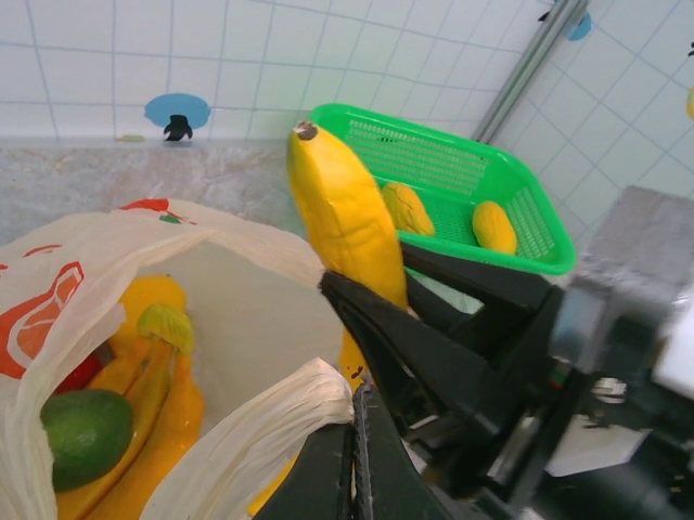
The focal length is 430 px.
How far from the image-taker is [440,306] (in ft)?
0.669

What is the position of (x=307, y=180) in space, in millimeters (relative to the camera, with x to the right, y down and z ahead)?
(-13, -27, 142)

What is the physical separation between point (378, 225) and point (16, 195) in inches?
19.26

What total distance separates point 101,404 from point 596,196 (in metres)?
0.808

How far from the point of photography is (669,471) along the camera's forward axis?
0.138 m

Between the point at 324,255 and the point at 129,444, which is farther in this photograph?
the point at 129,444

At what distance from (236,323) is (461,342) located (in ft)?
0.907

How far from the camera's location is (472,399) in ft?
0.445

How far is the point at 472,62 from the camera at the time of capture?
2.532 ft

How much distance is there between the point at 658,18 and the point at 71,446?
0.899 m

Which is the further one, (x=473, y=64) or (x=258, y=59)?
(x=473, y=64)

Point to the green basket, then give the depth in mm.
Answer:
[434,163], 690 mm

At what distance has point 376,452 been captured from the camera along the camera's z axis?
0.065m

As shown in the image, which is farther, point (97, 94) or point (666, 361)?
point (97, 94)

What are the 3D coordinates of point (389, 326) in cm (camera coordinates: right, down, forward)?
(1.6, 2.3, 15.4)

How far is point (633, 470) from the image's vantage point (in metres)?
0.137

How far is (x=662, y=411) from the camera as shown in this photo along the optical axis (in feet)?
0.317

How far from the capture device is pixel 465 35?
2.358 ft
